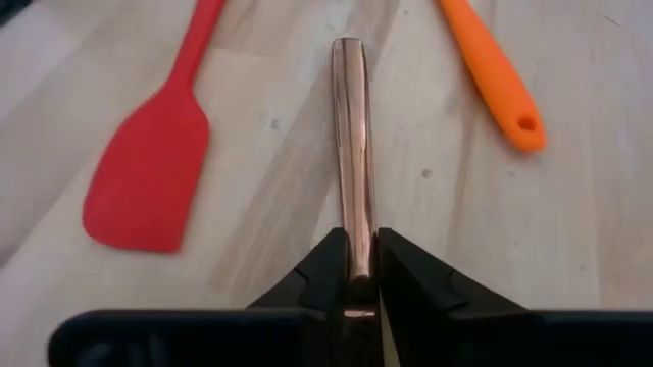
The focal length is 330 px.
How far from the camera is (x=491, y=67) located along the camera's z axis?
0.103 metres

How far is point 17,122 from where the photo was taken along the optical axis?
9.5cm

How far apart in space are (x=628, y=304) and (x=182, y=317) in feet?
0.344

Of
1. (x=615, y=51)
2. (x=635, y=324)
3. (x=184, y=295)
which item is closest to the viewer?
(x=635, y=324)

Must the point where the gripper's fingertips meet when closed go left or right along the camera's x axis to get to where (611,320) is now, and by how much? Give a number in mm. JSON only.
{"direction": "right", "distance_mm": 19}

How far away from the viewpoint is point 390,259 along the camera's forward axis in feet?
0.260

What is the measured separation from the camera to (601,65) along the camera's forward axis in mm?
110

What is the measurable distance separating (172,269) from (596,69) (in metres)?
0.145

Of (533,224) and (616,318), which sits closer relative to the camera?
(616,318)

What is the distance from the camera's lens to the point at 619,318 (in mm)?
34

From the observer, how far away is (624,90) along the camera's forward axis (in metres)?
0.104

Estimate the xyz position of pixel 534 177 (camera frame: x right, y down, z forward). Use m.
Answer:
(0.060, -0.002, 0.095)

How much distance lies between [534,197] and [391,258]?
0.048m

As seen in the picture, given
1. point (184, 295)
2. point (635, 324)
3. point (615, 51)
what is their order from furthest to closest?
point (615, 51)
point (184, 295)
point (635, 324)

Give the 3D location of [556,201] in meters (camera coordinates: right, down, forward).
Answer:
(0.065, 0.005, 0.093)

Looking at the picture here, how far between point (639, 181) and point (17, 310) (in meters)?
0.165

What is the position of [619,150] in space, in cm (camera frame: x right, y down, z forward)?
(8.8, -1.1, 9.9)

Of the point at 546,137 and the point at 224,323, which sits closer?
the point at 224,323

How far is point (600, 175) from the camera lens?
0.096 m

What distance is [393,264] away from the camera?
7.9cm

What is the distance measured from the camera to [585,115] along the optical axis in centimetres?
10.3

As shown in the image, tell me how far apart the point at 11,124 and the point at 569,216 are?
16.1 cm

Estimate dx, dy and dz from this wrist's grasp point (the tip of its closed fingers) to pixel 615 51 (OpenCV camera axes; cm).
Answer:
(8.8, -6.4, 0.3)

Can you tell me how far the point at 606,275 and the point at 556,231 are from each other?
0.016 m

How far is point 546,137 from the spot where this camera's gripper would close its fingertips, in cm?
6.6

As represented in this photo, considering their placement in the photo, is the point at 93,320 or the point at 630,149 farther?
the point at 630,149
